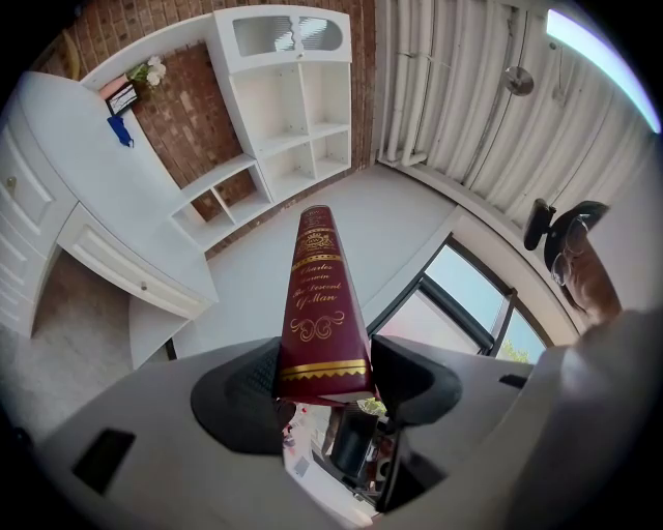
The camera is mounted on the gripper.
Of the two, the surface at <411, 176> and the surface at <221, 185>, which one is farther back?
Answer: The surface at <411, 176>
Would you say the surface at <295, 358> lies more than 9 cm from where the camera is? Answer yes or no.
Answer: No
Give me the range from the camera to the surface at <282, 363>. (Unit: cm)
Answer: About 7.5 cm
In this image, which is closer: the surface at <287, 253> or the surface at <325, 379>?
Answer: The surface at <325, 379>
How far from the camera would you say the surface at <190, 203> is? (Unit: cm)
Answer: About 67.7 cm
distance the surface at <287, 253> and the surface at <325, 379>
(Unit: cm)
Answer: About 100.0 cm
